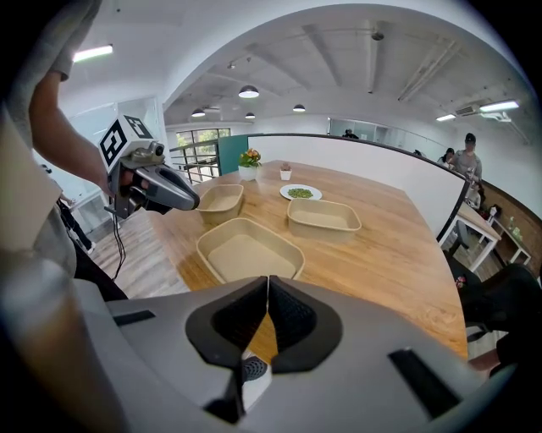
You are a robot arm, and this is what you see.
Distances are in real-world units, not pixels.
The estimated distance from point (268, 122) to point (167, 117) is 458.8 cm.
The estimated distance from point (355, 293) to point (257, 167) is 58.8 cm.
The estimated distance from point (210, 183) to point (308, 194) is 46.4 cm.
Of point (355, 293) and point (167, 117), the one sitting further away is point (167, 117).
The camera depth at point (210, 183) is 58.6 cm.
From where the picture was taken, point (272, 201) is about 42.4 cm away.
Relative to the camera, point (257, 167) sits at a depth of 59.3 cm.
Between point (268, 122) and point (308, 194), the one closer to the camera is point (308, 194).
